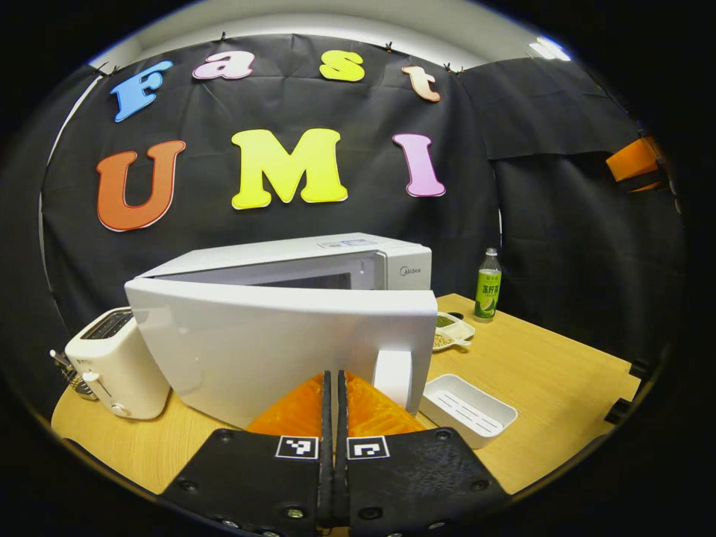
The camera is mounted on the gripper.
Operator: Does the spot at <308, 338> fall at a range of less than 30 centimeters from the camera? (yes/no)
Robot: Yes
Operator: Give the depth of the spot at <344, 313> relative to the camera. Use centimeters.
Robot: 13.3 centimeters
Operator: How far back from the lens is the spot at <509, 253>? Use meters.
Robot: 0.821 meters
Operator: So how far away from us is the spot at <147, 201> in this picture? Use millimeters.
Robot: 432 millimeters
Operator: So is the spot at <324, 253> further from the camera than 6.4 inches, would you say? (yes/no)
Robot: Yes
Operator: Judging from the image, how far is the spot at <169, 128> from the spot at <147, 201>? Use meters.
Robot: 0.267 meters
